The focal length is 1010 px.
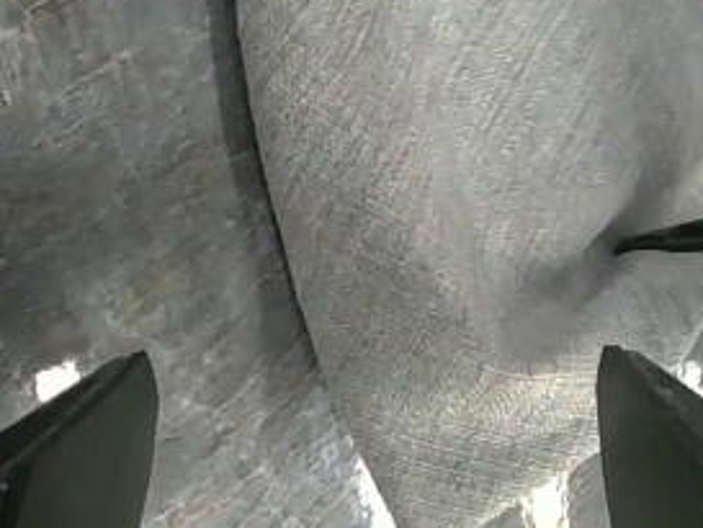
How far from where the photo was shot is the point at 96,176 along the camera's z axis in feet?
0.500

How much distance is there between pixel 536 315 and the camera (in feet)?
0.674

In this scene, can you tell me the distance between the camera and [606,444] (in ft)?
0.472

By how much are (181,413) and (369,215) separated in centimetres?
4.7

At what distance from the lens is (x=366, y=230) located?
0.174 m

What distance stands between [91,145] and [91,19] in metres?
0.018

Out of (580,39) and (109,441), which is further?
(580,39)

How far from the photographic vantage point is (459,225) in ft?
0.615

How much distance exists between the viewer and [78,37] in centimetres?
14.5

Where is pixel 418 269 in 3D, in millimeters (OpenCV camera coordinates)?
(12, 1, 181)

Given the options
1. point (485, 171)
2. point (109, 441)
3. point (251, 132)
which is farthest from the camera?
point (485, 171)

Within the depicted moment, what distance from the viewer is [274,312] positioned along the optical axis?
182 millimetres

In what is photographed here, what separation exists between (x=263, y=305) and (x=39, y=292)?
0.042m

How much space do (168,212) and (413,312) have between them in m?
0.049

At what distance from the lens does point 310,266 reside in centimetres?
17.4

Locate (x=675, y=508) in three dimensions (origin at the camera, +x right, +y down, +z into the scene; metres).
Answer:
(0.036, 0.027, 0.110)

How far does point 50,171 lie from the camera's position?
14.8 cm

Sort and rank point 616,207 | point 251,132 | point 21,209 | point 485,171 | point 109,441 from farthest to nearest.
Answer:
point 616,207 → point 485,171 → point 251,132 → point 21,209 → point 109,441

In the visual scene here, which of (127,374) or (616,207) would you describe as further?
(616,207)

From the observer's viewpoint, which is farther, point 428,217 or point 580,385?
point 580,385

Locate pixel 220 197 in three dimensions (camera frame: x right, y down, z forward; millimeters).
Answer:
(-22, -11, 167)

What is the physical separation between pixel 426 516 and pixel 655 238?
0.080 m
